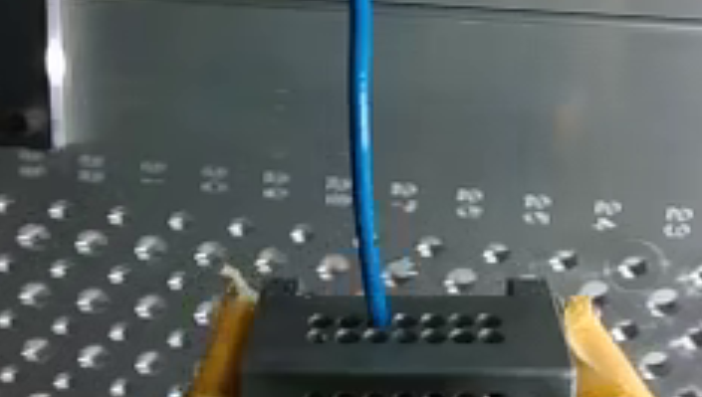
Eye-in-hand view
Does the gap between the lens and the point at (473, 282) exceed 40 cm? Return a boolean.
false
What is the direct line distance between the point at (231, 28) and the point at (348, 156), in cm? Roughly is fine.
5 cm
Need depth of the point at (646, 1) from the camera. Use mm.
242 mm
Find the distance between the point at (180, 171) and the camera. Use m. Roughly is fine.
0.28 m
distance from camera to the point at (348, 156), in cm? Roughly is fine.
27 cm
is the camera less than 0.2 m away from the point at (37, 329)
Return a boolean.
false
